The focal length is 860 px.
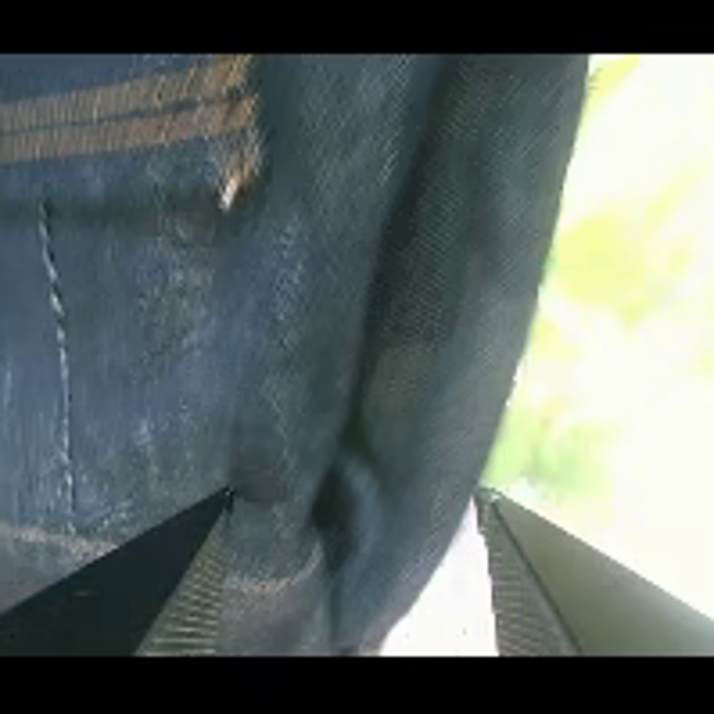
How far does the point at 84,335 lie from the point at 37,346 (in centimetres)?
1.5

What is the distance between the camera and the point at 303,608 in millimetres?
184

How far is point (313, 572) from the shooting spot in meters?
0.181

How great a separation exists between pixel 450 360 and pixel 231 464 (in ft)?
0.157

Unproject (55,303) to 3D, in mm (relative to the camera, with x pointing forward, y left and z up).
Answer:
(179, 63, 11)

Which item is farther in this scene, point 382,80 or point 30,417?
point 30,417

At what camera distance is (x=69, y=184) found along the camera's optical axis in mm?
168

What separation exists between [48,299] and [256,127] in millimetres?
65

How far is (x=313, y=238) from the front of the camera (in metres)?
0.149

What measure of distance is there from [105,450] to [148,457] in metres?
0.012

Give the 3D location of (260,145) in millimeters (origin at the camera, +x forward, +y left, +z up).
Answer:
(146, 16, 36)

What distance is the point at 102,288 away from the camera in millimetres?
172

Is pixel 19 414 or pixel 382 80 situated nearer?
pixel 382 80

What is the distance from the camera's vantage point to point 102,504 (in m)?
0.189

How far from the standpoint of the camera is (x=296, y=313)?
15.4 cm

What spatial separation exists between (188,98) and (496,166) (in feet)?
0.179

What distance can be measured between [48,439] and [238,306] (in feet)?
0.208

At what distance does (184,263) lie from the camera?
6.35 inches

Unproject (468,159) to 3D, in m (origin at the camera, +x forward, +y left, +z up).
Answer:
(0.147, -0.019, 0.033)

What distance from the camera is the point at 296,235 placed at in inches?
5.87
